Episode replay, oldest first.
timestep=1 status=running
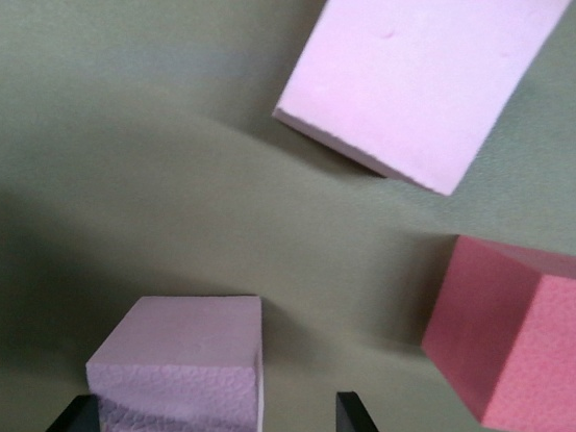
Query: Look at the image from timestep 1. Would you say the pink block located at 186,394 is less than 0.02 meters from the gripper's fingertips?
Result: No.
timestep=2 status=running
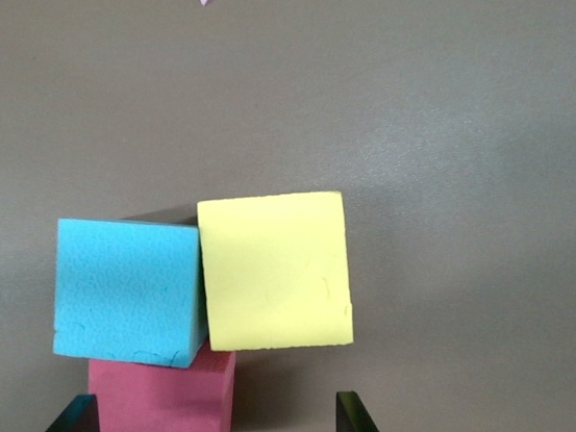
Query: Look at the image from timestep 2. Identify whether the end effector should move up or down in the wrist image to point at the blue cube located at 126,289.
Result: Move up in the image.
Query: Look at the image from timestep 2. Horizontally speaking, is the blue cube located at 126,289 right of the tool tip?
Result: No.
